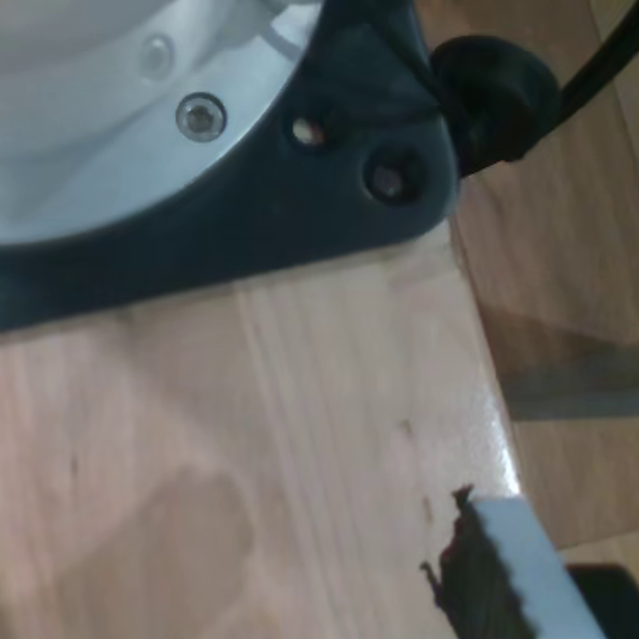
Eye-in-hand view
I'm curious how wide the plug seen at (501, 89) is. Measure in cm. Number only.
2.0
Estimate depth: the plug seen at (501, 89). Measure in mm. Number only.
192
